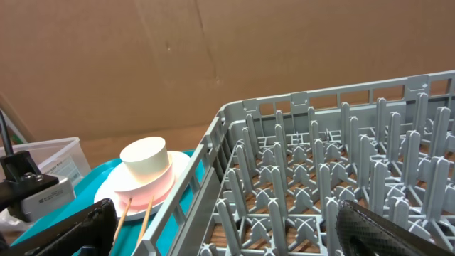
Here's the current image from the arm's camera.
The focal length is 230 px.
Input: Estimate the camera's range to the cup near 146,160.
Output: ~35.8cm.
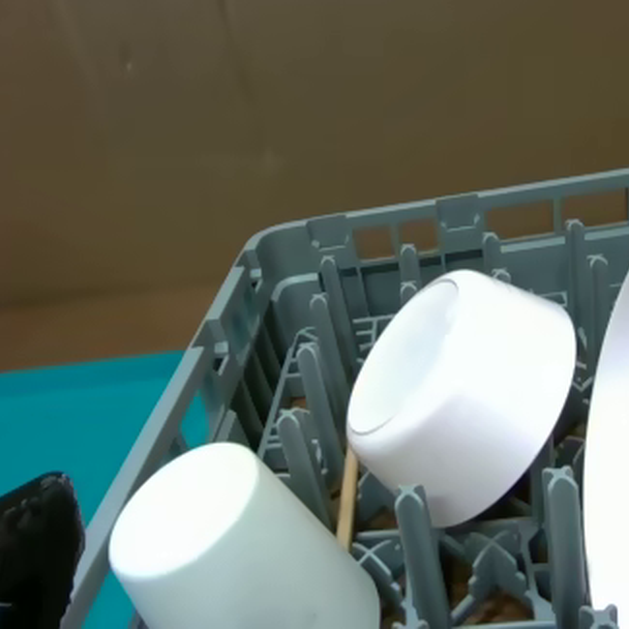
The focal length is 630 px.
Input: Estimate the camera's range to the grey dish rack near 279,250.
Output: ~45.8cm.
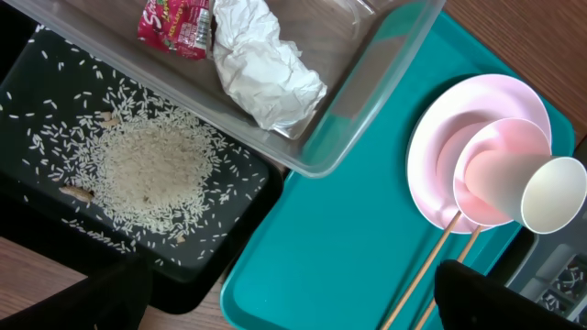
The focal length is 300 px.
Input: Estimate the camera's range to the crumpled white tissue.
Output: ~24.7cm.
